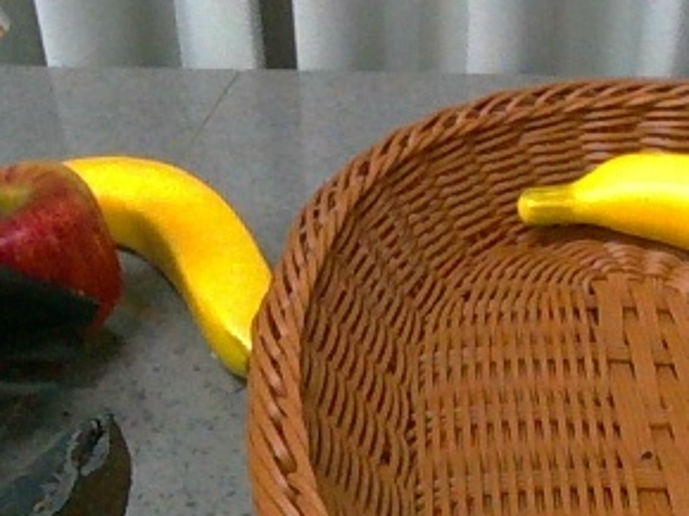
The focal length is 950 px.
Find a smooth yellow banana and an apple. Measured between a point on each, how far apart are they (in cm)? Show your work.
Smooth yellow banana: pixel (162, 212), depth ≈ 38.5 cm
Apple: pixel (36, 222), depth ≈ 33.1 cm
Gap across the image ≈ 3.1 cm
Depth gap = 38.5 − 33.1 = 5.4 cm
Total distance = √(gap across the image² + depth gap²) = √(3.1² + 5.4²) = 6.2 cm
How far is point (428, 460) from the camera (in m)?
0.29
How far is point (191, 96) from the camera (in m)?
0.59
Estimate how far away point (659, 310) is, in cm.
36.4
